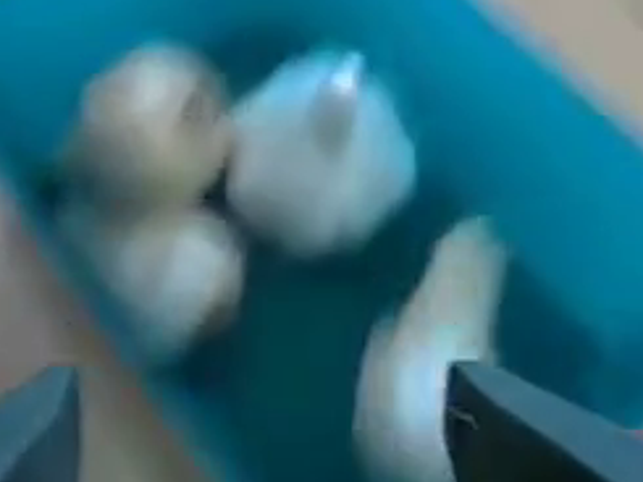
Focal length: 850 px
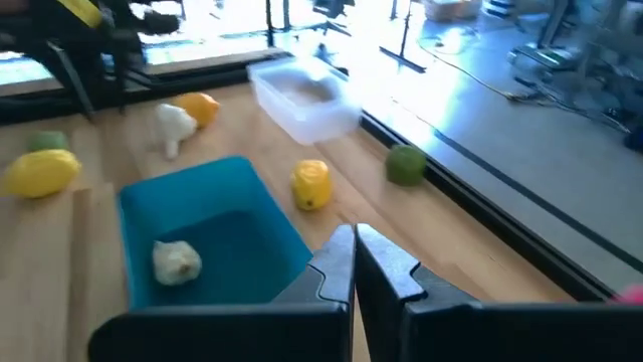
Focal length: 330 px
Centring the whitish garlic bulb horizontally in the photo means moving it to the right.
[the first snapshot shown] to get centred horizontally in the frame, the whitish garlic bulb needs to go right.
